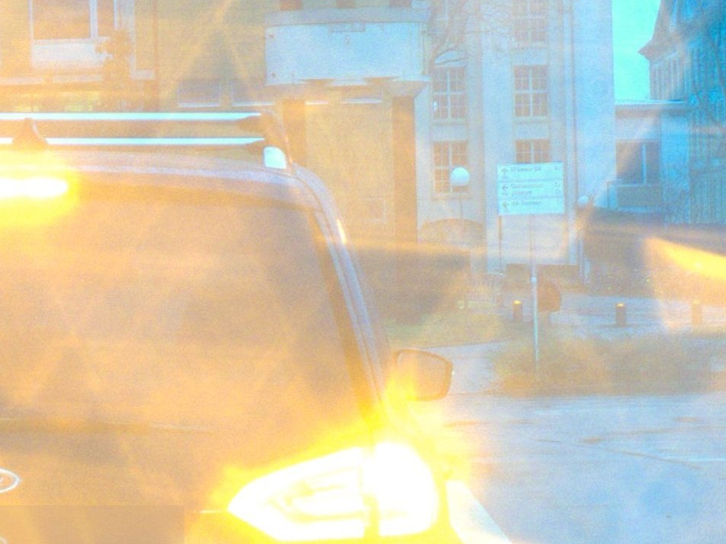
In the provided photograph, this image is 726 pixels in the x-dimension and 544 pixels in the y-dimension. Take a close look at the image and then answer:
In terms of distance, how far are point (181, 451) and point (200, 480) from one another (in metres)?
0.06

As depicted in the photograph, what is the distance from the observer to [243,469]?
15.3 feet

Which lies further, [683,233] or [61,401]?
[683,233]

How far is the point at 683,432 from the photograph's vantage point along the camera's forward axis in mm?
12598

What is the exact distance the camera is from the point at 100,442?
15.5 ft

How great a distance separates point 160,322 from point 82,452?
273 millimetres

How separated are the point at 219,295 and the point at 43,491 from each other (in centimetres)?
48

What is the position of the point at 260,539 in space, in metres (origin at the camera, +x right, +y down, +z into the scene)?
(-0.19, 0.49, 4.78)

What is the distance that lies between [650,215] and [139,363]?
814 cm

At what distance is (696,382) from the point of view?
1271cm

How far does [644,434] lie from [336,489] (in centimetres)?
798

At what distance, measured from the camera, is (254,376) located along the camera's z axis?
474 centimetres

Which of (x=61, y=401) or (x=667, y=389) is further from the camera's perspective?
(x=667, y=389)

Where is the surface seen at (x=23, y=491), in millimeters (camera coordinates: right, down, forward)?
(-615, 396, 4716)

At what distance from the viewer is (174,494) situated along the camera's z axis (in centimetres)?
476

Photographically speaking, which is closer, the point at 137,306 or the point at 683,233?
the point at 137,306

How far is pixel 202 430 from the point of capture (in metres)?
4.73

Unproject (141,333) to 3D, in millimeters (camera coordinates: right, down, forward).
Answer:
(-406, 112, 4772)

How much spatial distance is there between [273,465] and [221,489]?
11 centimetres

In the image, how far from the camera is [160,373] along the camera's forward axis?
4.76m

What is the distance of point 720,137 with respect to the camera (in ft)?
41.5
